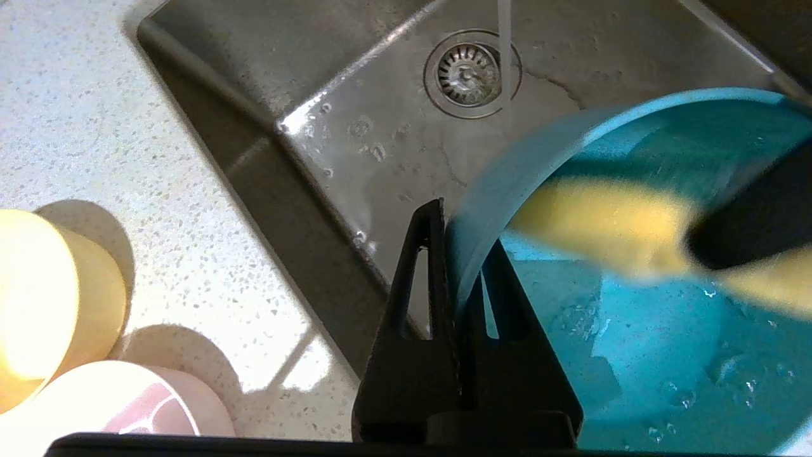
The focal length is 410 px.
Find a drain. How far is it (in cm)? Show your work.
Pixel: (460, 72)
Opposite edges: (424, 74), (500, 74)
Size in the image = 500 - 424 = 76 px
True size ~ 8.6 cm
Depth = focal length * true size / size in the image = 410 * 8.6 / 76 = 46.4 cm
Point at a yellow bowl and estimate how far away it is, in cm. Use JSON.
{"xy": [63, 296], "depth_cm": 26.6}
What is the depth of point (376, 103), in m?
0.47
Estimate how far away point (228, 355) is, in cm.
24.5
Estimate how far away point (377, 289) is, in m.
0.42
